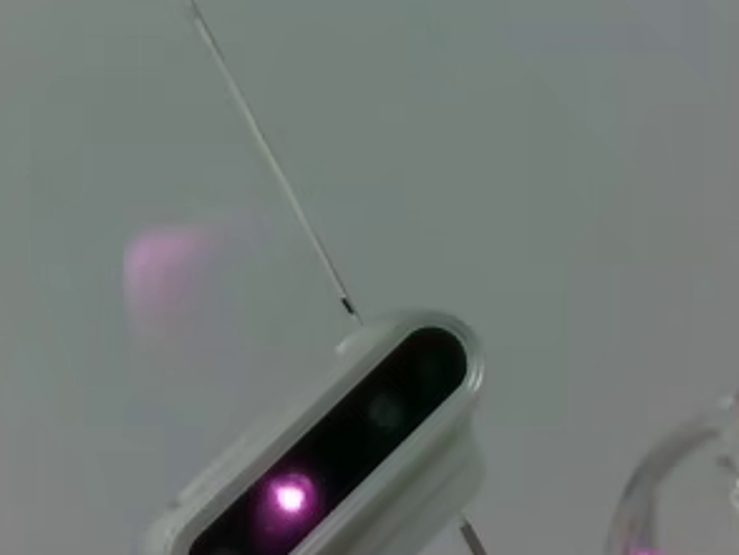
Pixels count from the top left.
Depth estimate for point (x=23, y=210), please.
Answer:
29.0 inches.
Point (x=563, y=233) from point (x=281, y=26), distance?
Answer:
6.8 inches.
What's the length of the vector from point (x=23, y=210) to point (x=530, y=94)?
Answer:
10.1 inches.
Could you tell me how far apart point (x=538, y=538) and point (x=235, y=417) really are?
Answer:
6.2 inches.
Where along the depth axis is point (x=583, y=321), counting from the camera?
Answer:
29.9 inches.
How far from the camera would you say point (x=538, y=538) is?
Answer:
29.6 inches.
